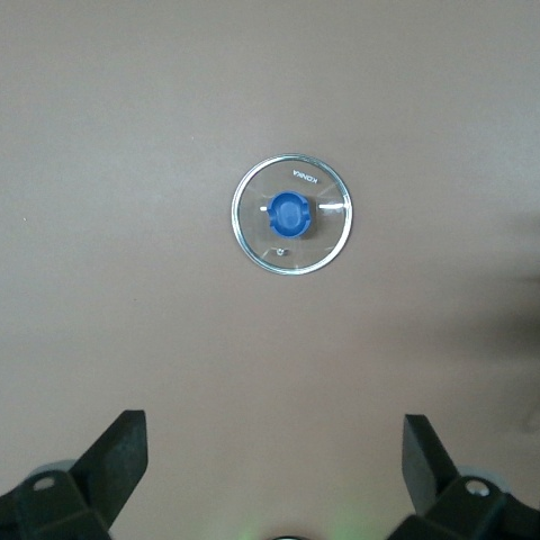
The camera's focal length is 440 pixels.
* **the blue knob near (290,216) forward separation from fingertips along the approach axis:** 42.4 cm
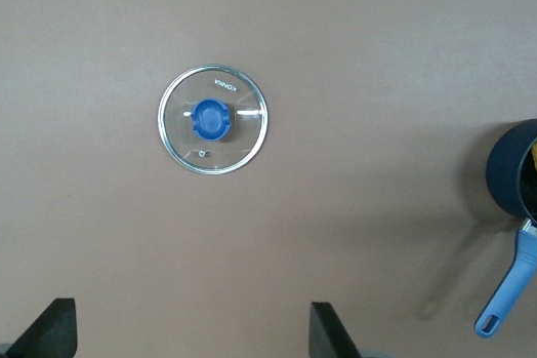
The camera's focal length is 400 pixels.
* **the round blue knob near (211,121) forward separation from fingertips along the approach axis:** 42.6 cm
